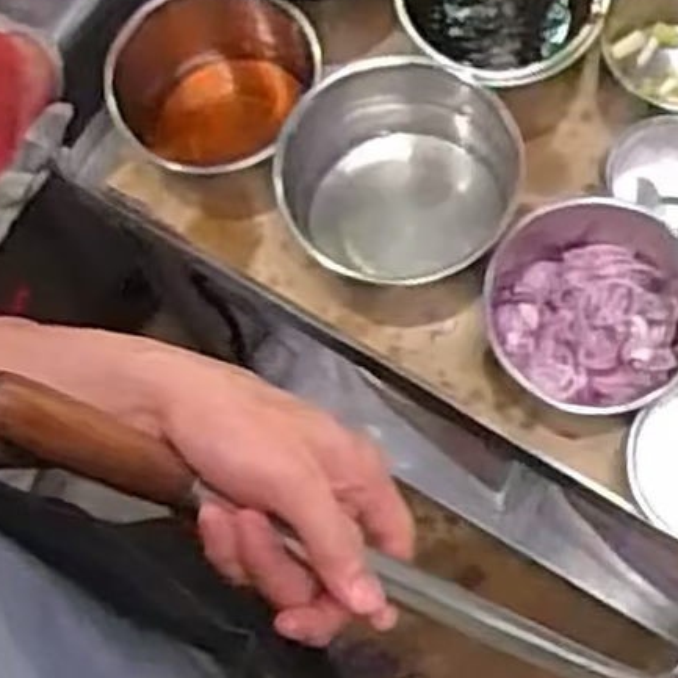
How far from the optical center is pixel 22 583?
0.391 meters

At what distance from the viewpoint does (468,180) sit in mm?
885

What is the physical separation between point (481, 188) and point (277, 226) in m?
0.167

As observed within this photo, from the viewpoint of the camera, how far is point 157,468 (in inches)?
19.59

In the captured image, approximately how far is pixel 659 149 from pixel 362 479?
0.467 meters

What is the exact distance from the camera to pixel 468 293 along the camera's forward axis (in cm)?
89.6

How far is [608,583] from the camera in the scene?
1309mm

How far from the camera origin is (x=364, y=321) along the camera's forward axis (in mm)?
904

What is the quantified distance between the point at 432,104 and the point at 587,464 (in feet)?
0.977

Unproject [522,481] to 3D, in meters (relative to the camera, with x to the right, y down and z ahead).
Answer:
(0.223, 0.173, 1.368)

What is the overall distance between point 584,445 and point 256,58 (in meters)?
0.420

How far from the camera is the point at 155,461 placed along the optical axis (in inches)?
19.52

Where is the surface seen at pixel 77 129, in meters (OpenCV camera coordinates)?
(-0.216, -0.173, 1.008)

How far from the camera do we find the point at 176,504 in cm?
50.2

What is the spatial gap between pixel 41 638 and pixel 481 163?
59.2 cm

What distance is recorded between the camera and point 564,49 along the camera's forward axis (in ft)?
2.801

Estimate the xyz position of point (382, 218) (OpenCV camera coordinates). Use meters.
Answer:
(0.036, -0.092, 0.900)
